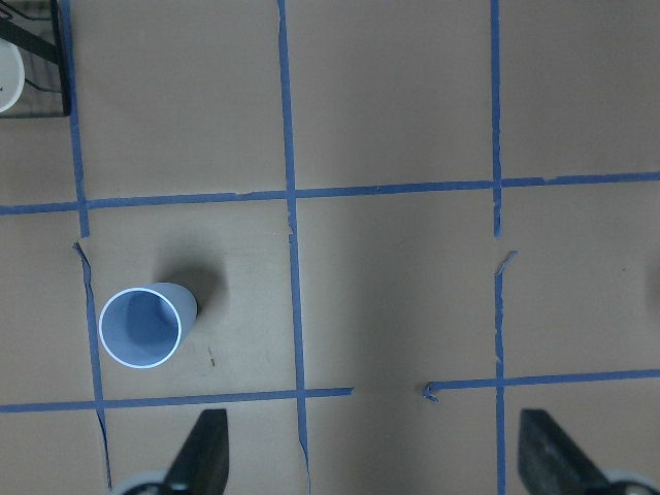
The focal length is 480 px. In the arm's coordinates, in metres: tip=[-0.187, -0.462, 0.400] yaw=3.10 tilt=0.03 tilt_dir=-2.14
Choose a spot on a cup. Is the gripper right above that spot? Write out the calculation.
Cup: pixel (145, 322)
Where the gripper would land: (337, 271)
Error right in the image ≈ -0.220 m
Error up in the image ≈ -0.054 m
Image right, in the arm's axes = (cos(yaw), sin(yaw)) = (cos(3.10), sin(3.10)) = (-0.999, 0.042)
Image up, in the arm's axes = (-sin(yaw), cos(yaw)) = (-0.042, -0.999)
Move = error right × image right + error up × image up = -0.220 × (-0.999, 0.042) + (-0.054) × (-0.042, -0.999) = (0.222, 0.045) m
Target = tip + move = (-0.187, -0.462) + (0.222, 0.045) = (0.035, -0.417) m
Distance to move = √(0.222² + 0.045²) = 0.227 m
Lined up (within 0.02 m)? 0.227 ≥ 0.02, so no
